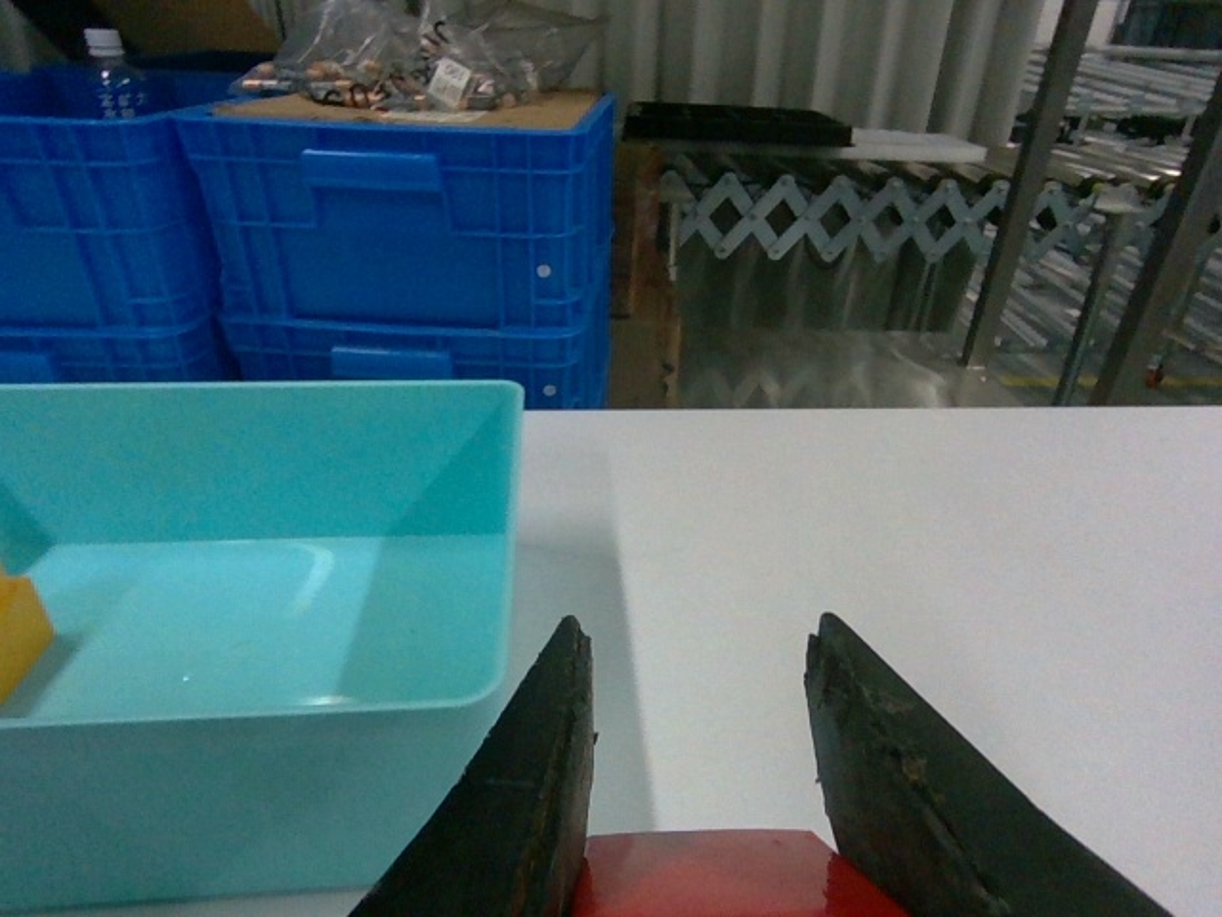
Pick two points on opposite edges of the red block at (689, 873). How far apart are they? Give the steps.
Actual size ~ 2.8 cm
Edge pixels: (583, 873), (858, 873)
Size in the image = 858 - 583 = 275 px
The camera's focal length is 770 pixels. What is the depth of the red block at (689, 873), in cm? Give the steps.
Distance from the camera = focal length * actual size / size in the image = 770 * 2.8 / 275 = 7.8 cm
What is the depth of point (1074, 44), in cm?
113.5
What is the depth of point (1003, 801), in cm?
6.7
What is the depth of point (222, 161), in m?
0.578
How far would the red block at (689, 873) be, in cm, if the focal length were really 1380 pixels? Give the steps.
Distance from the camera = focal length * actual size / size in the image = 1380 * 2.8 / 275 = 14.1 cm
